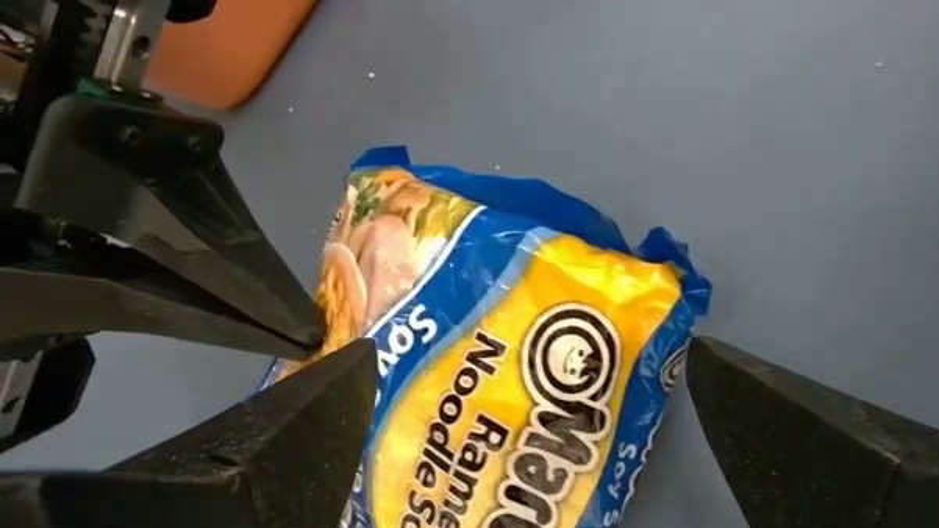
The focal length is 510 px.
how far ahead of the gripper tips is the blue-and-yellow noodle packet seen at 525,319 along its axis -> 8 mm.
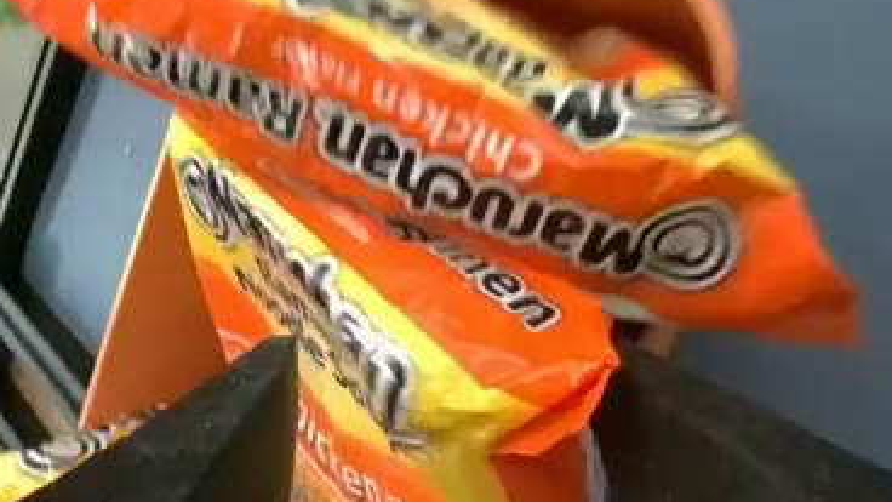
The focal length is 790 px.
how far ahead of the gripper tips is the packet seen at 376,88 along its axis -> 23 mm.
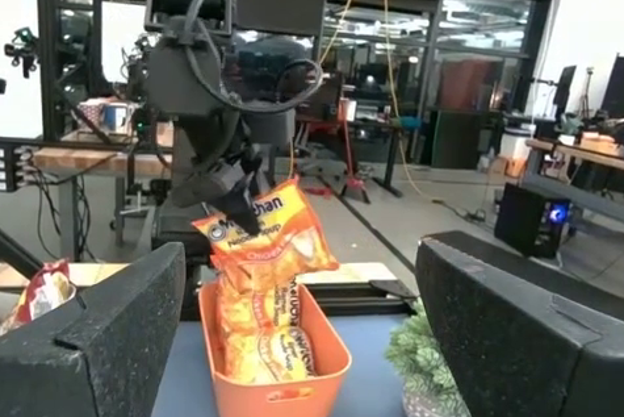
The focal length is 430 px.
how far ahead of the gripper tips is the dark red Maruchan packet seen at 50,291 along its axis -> 299 mm.
